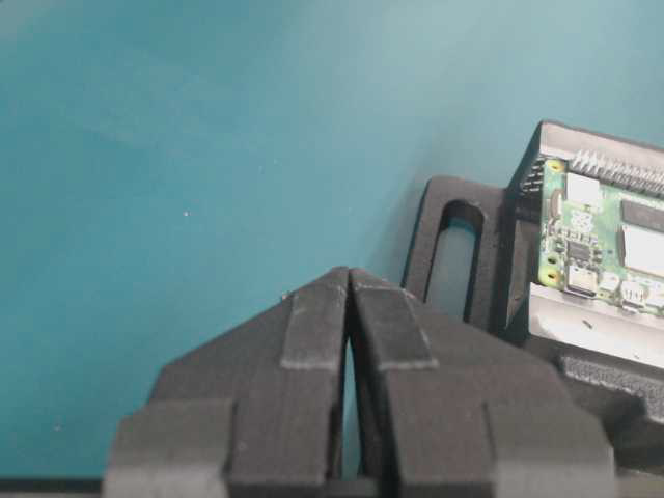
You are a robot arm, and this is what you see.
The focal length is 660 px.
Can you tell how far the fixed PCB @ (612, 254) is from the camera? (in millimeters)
196 mm
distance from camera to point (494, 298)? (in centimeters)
23.3 cm
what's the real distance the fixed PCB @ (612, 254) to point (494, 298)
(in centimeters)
4.7 cm
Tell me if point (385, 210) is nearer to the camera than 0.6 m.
Yes
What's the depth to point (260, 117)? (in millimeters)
285 mm
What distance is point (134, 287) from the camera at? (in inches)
8.9 in
